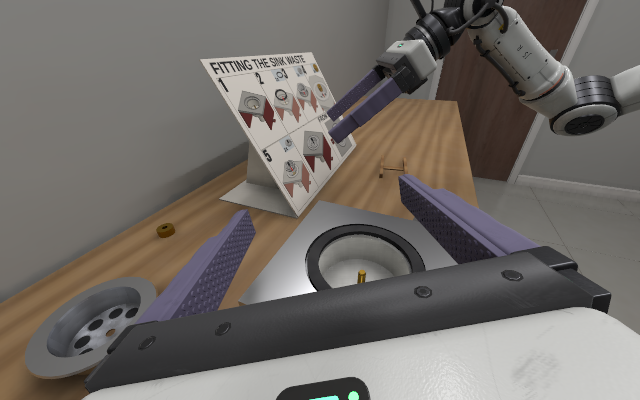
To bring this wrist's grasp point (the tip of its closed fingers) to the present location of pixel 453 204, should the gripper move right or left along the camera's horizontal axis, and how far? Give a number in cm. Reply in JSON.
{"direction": "right", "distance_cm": 6.9}

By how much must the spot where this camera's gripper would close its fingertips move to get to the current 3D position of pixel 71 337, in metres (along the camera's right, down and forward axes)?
(-0.284, 0.150, 0.066)

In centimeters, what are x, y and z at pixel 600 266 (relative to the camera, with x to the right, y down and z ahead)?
(166.0, 39.4, 143.7)

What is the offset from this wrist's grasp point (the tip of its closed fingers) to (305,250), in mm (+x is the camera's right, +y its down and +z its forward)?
(-19, 48, 44)

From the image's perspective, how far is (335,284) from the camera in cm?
27.0

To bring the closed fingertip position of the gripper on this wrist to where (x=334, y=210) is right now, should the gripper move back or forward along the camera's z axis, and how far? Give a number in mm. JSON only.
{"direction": "forward", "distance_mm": 105}

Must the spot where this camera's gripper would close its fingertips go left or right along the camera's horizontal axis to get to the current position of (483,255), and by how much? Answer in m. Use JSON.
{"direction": "right", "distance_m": 0.062}

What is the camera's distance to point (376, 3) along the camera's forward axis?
1680mm

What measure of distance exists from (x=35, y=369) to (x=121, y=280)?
0.10 metres

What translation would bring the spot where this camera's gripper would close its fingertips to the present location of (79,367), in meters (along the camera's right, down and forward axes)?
(-0.225, 0.150, 0.016)

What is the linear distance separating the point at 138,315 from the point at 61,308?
0.10 meters

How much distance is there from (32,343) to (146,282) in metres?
0.10

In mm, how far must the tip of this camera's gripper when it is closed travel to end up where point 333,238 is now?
74

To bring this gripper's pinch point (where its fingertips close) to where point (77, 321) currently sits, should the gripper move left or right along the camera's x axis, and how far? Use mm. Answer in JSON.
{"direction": "left", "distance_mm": 285}

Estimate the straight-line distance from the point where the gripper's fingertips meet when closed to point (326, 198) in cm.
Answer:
31.9

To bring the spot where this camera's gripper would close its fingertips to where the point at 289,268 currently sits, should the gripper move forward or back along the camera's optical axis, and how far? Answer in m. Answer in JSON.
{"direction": "forward", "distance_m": 0.024}

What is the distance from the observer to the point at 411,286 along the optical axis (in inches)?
2.77

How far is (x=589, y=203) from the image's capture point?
6.552 ft

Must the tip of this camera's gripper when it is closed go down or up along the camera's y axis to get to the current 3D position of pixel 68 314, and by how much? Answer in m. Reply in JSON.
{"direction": "down", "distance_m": 0.124}

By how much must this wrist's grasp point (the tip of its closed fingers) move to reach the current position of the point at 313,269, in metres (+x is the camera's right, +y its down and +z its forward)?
(-0.010, 0.062, 0.024)
